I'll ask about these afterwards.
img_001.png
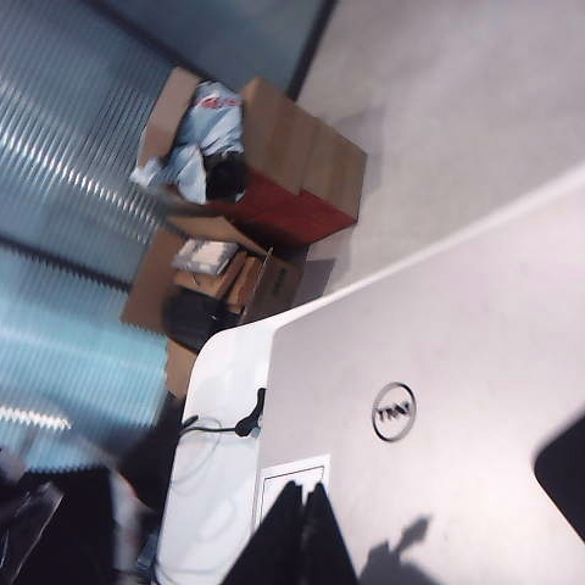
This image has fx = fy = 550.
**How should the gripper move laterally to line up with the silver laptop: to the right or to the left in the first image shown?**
right

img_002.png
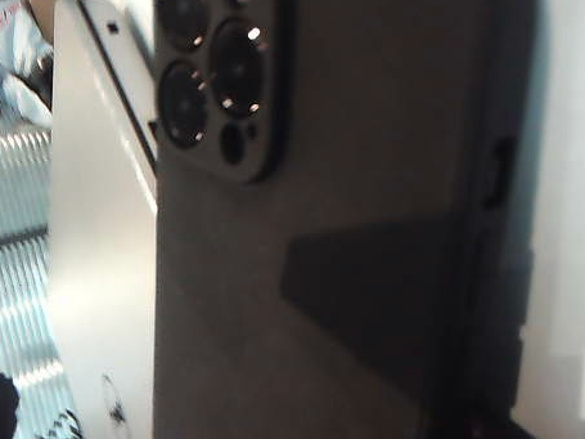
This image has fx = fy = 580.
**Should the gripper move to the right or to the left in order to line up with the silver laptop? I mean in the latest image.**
left

